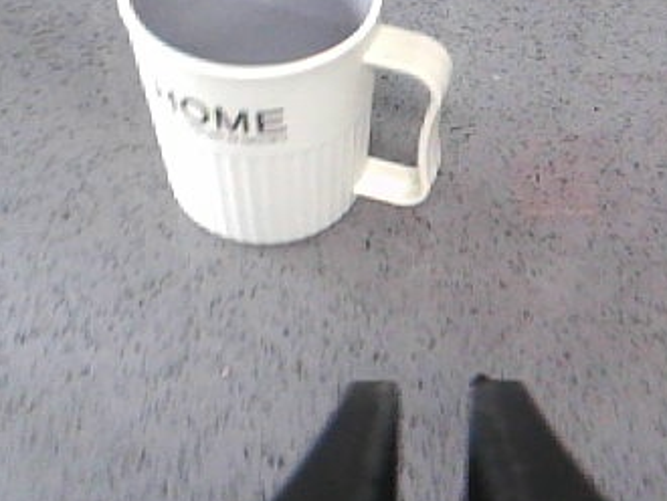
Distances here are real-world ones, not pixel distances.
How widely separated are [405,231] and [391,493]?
0.289 meters

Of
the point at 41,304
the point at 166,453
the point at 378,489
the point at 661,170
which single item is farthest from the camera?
the point at 661,170

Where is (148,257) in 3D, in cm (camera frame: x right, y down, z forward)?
(-6.7, 0.2, 37.4)

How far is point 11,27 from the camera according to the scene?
0.436 meters

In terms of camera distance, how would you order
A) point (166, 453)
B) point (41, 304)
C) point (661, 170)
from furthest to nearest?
point (661, 170) > point (41, 304) > point (166, 453)

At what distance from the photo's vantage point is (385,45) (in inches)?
12.53

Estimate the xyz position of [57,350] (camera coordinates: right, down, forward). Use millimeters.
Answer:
(-93, 34, 353)

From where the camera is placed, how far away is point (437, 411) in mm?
339

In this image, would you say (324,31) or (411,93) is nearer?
(324,31)

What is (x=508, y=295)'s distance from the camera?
365 millimetres

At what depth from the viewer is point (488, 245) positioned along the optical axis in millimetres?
379

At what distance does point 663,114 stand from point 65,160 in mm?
249

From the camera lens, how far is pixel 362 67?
1.057ft

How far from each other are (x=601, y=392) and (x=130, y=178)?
195 mm

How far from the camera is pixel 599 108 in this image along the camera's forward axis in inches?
16.66

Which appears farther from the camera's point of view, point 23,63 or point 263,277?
point 23,63

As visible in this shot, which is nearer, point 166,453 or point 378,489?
point 378,489

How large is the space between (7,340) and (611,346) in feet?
0.691

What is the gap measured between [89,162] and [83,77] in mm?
46

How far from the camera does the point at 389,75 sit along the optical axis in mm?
431

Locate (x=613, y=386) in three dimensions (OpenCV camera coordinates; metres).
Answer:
(0.098, 0.048, 0.343)

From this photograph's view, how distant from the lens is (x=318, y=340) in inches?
13.96

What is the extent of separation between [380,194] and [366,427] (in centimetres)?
27.9
